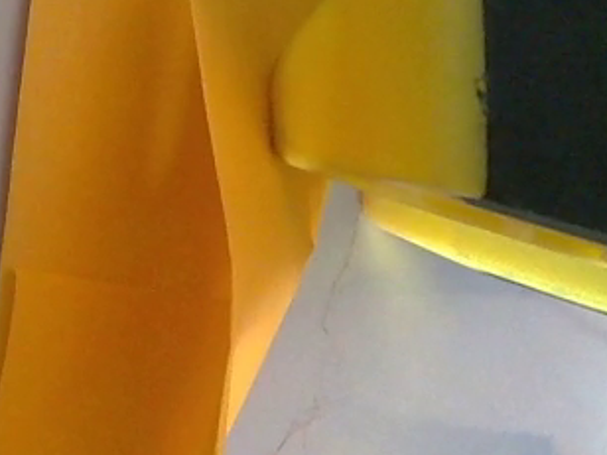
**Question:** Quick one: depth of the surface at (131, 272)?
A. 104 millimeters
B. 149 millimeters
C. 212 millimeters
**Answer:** A

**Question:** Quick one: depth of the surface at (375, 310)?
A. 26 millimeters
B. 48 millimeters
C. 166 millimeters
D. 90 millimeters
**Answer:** C

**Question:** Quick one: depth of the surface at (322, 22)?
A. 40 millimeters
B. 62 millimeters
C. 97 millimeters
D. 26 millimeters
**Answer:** C

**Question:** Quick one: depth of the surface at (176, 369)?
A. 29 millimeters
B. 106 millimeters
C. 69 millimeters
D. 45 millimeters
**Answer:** B

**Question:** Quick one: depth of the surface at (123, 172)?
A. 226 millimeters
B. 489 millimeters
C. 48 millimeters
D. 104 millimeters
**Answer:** D

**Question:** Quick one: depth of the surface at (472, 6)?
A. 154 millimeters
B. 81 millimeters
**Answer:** B

